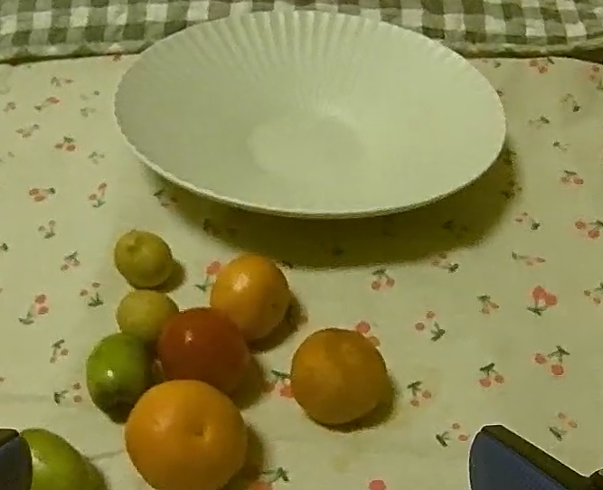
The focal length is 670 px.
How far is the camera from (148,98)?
1.161 feet

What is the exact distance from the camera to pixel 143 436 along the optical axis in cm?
21.4

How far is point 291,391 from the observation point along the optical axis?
10.12 inches

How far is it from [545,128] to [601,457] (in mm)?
234

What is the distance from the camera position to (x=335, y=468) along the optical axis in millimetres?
231

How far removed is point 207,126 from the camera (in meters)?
0.366

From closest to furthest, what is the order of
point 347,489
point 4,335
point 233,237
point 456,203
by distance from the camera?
point 347,489 < point 4,335 < point 233,237 < point 456,203

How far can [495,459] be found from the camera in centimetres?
11.7

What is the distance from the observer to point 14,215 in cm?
34.3

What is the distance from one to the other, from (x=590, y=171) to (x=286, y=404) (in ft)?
0.762

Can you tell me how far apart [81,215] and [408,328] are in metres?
0.176

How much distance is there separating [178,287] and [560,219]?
196mm

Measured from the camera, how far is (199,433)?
21.1 cm

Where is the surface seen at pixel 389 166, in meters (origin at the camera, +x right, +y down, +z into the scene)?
(0.047, -0.041, 0.355)

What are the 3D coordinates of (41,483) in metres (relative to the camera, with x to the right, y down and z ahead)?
(-0.088, 0.081, 0.207)

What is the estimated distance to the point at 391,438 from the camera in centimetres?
24.0

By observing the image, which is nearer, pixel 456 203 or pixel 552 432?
pixel 552 432

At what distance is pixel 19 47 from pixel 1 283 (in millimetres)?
238

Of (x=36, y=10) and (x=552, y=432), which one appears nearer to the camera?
(x=552, y=432)

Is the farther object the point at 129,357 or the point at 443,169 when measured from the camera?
the point at 443,169

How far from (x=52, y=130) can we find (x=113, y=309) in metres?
0.170

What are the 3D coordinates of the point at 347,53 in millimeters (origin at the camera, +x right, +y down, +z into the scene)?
(30, -120, 413)

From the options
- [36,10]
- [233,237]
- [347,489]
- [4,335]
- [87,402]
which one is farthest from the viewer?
[36,10]
